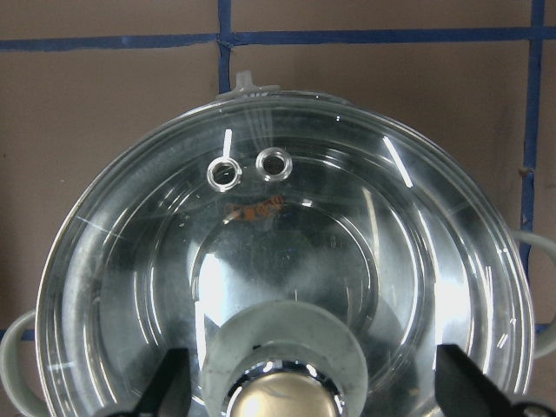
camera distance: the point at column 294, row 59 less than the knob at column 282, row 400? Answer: No.
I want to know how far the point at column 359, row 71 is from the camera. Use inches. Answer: Approximately 12.5 inches.
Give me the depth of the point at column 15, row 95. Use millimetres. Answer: It's 324 millimetres away.
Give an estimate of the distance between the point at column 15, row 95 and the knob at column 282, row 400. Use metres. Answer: It's about 0.324 metres.
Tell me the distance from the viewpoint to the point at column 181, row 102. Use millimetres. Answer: It's roughly 322 millimetres from the lens.
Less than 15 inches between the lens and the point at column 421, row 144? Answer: Yes.
